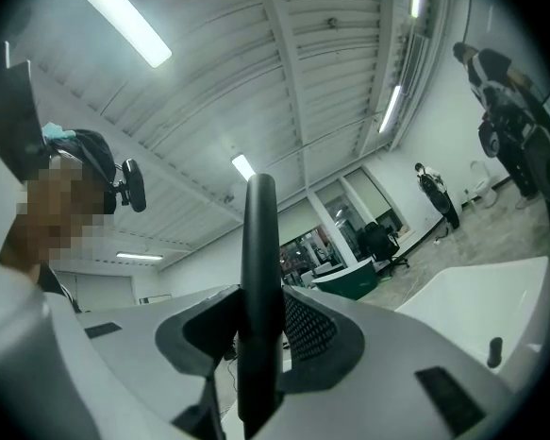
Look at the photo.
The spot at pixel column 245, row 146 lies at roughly 70.7 inches from the camera.
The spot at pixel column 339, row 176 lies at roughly 132.5 inches from the camera.
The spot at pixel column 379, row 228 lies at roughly 105.3 inches from the camera.
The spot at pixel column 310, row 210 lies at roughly 135.5 inches from the camera.
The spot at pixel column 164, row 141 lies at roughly 45.3 inches from the camera.
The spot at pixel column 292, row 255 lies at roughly 129.0 inches from the camera.
